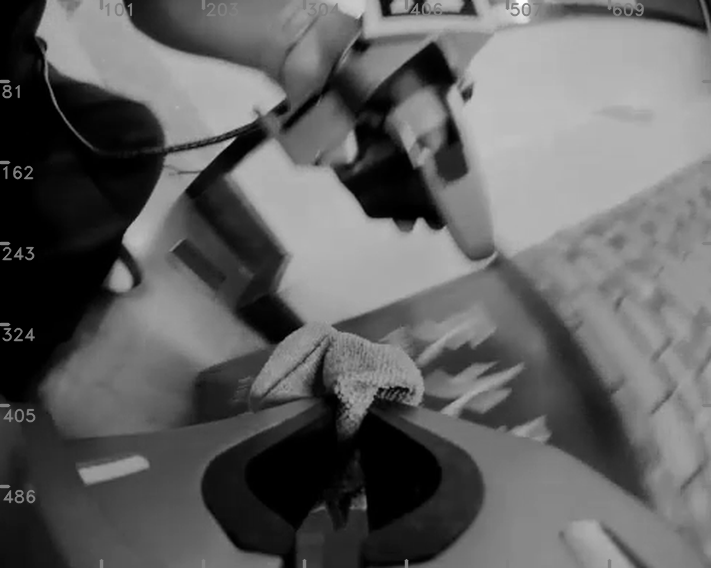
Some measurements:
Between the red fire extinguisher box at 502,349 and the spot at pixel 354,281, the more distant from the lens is the spot at pixel 354,281.
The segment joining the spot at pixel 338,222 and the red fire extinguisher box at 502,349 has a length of 54 centimetres.
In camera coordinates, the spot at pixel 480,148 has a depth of 43 centimetres.
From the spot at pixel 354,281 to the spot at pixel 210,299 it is 37 centimetres.
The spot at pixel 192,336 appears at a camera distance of 41 centimetres.
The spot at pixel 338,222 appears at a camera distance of 61 centimetres.
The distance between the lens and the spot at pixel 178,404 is 32 centimetres.
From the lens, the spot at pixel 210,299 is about 49 centimetres away.
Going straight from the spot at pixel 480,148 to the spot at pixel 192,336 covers 78 centimetres.
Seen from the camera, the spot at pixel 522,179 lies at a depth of 42 centimetres.
